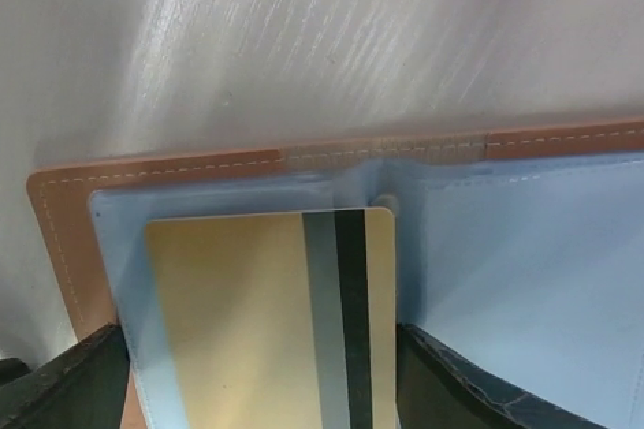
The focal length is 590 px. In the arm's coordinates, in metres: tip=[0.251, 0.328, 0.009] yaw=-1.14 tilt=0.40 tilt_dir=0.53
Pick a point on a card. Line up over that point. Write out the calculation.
Card: pixel (272, 280)
Spot straight below the gripper: (257, 336)
Gap right in the picture ≈ 0.004 m
Gap up in the picture ≈ 0.019 m
Picture right, in the arm's axes = (cos(yaw), sin(yaw)) = (cos(-1.14), sin(-1.14)) = (0.418, -0.909)
Picture up, in the arm's axes = (-sin(yaw), cos(yaw)) = (0.909, 0.418)
Move = gap right × picture right + gap up × picture up = 0.004 × (0.418, -0.909) + 0.019 × (0.909, 0.418) = (0.019, 0.004) m
New position = tip + move = (0.251, 0.328) + (0.019, 0.004) = (0.270, 0.332) m
Length of the move = √(0.019² + 0.004²) = 0.019 m
Lined up already (within 0.02 m)? 0.019 < 0.02, so yes
